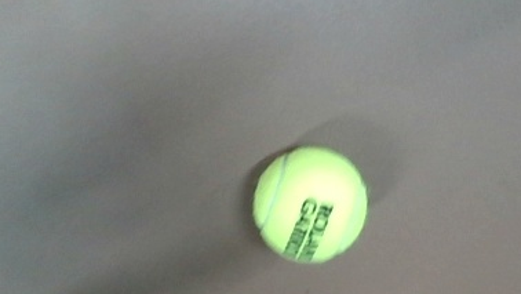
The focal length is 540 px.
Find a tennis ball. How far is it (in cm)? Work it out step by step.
Position in the image: (310, 198)
Edges: (310, 147), (310, 261)
Size in pixels = 261 − 147 = 114 px
True size ≈ 6.8 cm
Depth = focal length × true size ÷ size in pixels = 540 × 6.8 ÷ 114 = 32.2 cm
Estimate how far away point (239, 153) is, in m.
0.344
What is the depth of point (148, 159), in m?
0.337
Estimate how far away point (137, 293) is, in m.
0.371
